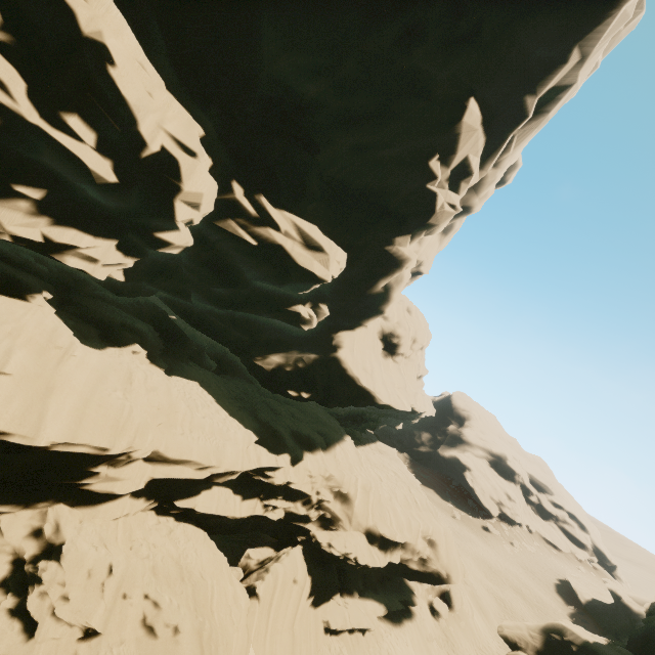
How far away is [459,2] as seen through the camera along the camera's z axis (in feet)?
44.9

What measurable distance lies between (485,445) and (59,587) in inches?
3034

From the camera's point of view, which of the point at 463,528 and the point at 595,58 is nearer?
the point at 595,58

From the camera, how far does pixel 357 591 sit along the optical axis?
893 inches

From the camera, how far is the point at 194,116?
12266 millimetres

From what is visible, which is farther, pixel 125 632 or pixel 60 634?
pixel 125 632

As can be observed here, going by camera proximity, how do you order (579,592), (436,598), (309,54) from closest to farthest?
(309,54)
(436,598)
(579,592)

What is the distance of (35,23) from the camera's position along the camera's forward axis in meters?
7.37

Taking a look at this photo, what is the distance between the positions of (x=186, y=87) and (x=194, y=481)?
15.9 m

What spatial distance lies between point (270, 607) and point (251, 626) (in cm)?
129

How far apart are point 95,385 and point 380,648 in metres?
22.7

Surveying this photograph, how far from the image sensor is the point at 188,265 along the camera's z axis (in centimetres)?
1698

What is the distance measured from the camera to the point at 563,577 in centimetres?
4806

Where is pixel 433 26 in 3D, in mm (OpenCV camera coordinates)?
(4521, -12863, 13977)

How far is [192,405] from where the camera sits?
1664 cm

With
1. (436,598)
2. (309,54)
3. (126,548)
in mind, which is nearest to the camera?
(126,548)

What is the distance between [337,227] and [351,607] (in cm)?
2356

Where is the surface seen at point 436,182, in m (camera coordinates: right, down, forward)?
(6.18, -8.21, 18.56)

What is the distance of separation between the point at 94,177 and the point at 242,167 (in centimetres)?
668

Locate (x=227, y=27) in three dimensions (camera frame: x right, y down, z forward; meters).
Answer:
(-3.95, -11.90, 12.98)

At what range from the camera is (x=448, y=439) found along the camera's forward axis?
74.8 meters

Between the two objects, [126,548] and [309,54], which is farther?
[309,54]

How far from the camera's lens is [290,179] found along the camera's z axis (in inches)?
616
